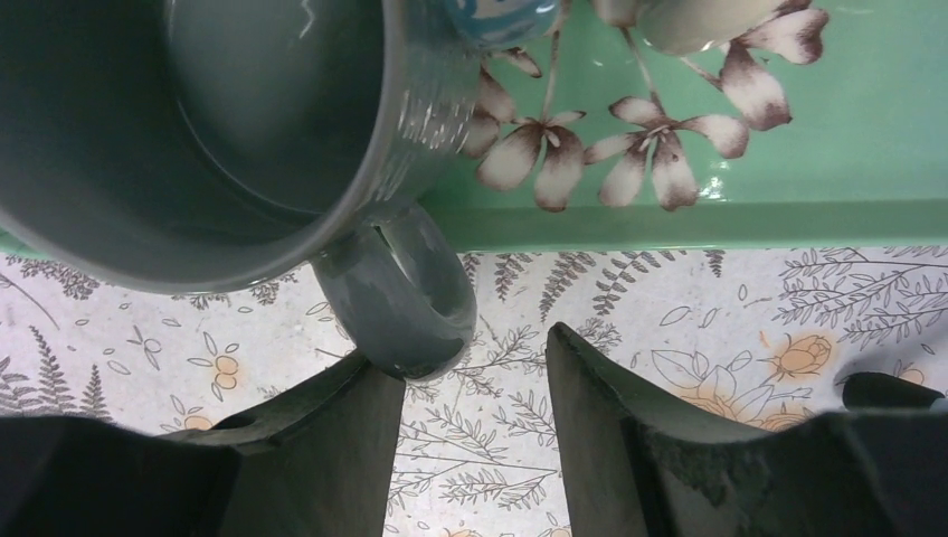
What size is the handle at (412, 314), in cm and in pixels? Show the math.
Physical size ≈ 3.4 cm
Edges: (364, 228), (445, 372)
Apparent size = √((445 - 364)² + (372 - 228)²) = 165 px
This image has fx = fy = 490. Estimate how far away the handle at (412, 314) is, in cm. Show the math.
Distance from the camera = focal length × physical size / apparent size = 490 × 3.4 / 165 = 10.1 cm
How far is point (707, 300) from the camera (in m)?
0.184
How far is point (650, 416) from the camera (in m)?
0.077
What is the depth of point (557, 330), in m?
0.137
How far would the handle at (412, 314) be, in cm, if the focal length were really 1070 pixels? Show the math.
Distance from the camera = focal length × physical size / apparent size = 1070 × 3.4 / 165 = 22.0 cm
